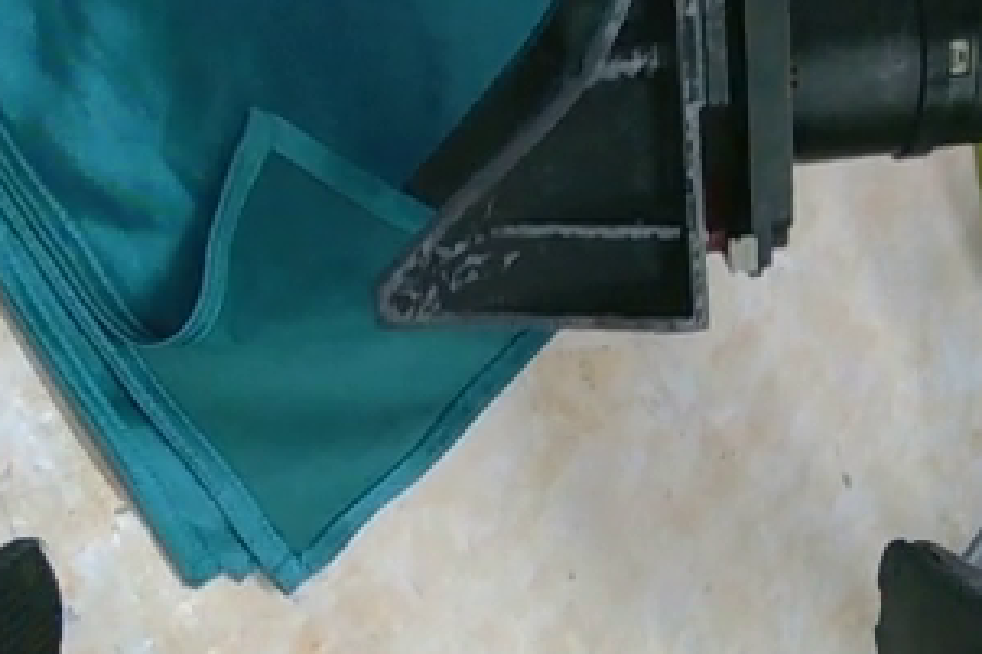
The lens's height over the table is 0.32 metres.
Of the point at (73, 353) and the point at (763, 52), the point at (73, 353) is lower.
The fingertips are 0.21 metres off the table.
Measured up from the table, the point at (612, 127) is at 0.10 metres.
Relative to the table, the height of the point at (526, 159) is 0.09 metres.
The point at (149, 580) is 0.00 metres above the table.
